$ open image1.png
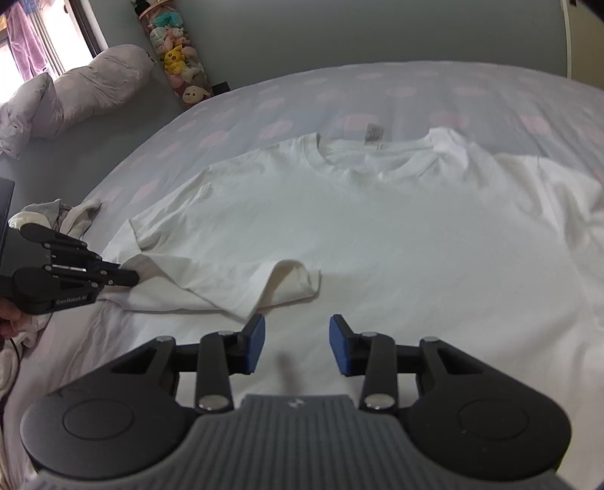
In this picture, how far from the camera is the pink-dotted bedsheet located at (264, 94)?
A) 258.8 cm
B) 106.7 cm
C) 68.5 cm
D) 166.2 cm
C
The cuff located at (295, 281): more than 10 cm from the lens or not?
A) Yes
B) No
A
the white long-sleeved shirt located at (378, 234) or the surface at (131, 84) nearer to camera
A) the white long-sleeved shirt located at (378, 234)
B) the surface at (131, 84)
A
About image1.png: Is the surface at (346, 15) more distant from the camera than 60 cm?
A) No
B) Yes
B
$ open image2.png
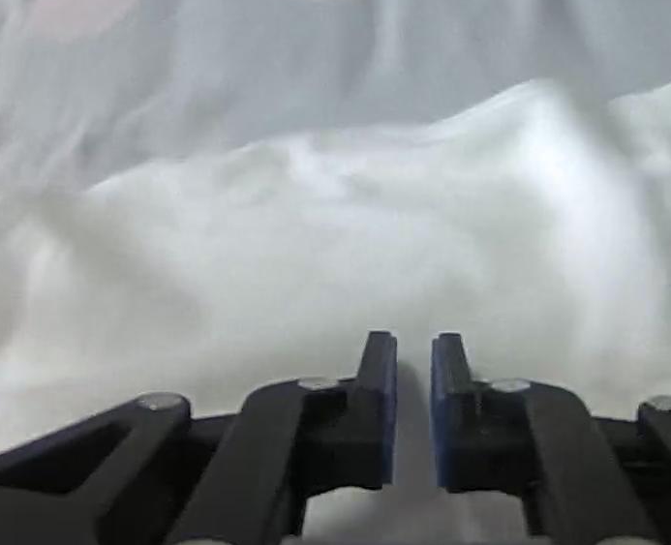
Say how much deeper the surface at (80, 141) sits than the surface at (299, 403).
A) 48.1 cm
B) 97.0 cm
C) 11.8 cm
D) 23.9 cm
D
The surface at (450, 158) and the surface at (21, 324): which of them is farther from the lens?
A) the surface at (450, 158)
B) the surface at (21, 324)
A
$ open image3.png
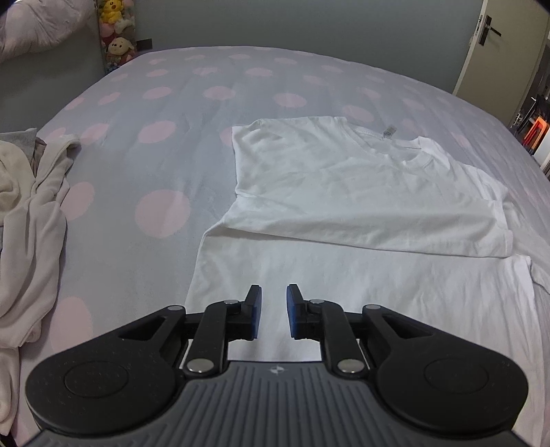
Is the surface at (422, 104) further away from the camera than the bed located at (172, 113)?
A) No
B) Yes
B
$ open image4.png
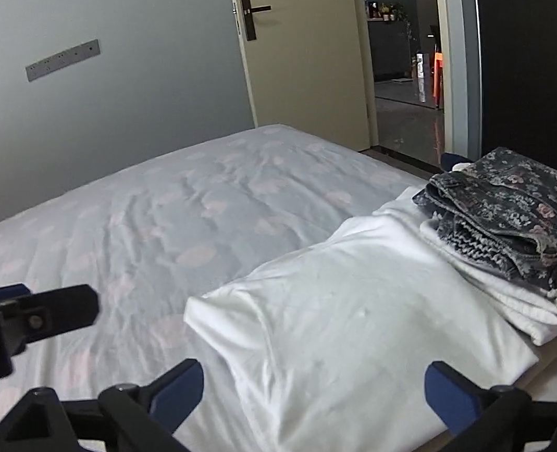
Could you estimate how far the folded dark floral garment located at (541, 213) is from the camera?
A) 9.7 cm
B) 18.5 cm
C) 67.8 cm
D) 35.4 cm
D
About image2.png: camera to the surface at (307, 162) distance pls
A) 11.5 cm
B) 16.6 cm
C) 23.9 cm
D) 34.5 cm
C
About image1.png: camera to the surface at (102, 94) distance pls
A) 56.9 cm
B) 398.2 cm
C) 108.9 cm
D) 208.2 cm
C
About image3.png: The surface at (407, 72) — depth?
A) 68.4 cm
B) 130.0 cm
B
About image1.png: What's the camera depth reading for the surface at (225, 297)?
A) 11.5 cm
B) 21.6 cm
B
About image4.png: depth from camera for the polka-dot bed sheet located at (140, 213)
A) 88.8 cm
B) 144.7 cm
A
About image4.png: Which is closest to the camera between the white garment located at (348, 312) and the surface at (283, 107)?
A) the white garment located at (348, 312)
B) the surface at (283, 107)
A
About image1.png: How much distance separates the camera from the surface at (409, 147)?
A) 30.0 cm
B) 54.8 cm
A
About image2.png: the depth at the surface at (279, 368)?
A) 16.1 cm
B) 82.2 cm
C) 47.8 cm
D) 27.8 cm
A
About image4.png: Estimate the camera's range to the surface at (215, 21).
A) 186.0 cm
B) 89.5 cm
A
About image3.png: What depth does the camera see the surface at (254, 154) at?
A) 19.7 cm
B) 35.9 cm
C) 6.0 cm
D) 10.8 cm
B
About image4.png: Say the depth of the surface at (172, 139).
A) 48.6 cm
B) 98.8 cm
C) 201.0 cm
C
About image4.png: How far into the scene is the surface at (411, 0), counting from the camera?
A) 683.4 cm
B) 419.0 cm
B
